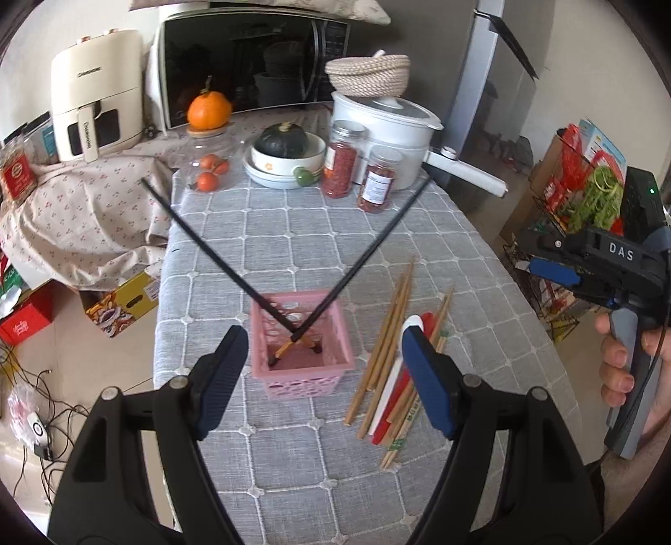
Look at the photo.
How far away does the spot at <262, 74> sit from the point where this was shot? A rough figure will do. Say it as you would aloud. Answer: Four hundred forty-three millimetres
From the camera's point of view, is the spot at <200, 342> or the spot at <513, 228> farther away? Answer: The spot at <513, 228>
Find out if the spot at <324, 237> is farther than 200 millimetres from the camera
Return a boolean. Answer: True
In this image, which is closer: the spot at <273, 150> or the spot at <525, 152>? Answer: The spot at <273, 150>
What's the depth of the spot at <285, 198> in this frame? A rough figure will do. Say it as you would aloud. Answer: Four hundred sixty-six millimetres
